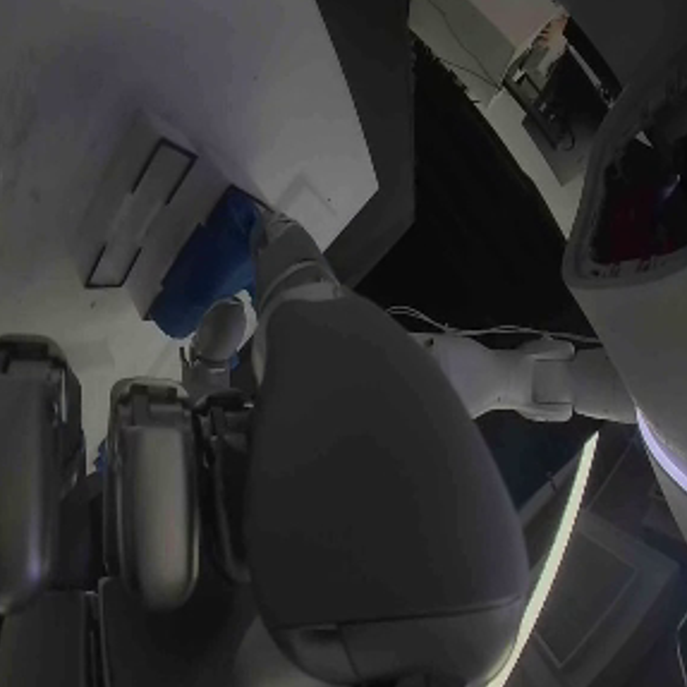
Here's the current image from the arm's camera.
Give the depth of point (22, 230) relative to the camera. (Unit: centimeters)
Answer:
6.5
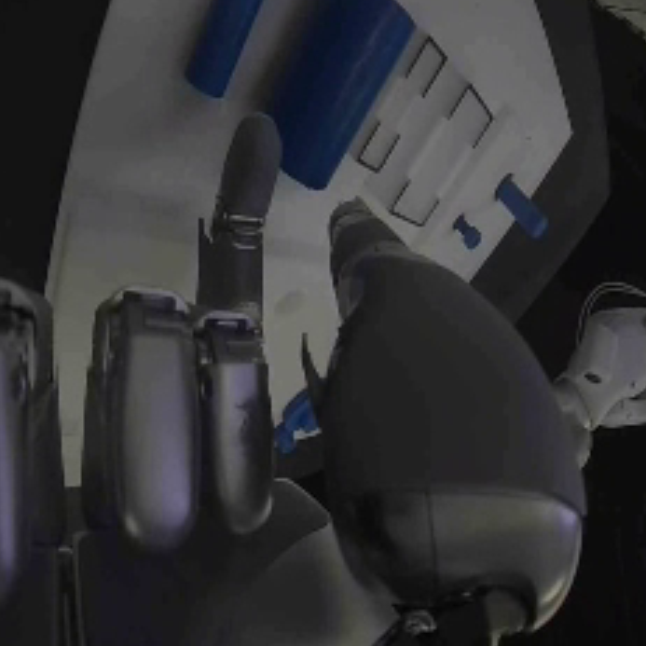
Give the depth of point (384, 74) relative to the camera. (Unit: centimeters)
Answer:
11.4
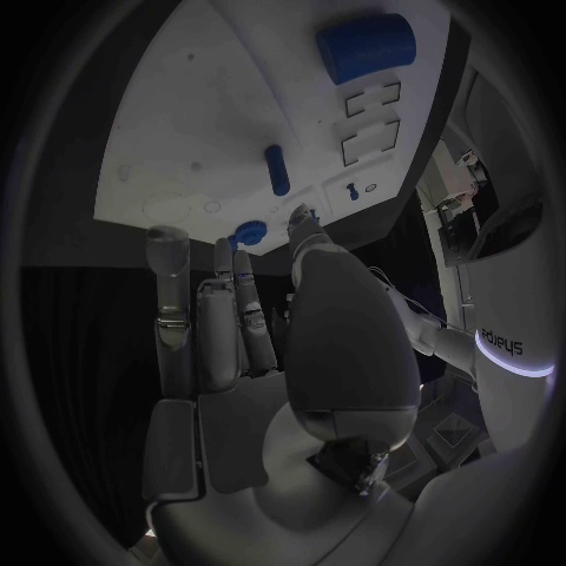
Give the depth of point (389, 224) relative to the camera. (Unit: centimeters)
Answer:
49.0
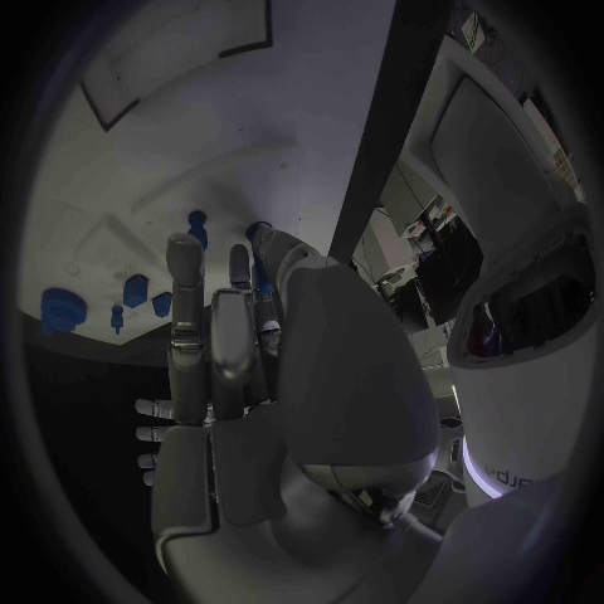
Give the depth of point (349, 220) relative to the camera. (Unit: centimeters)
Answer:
18.2
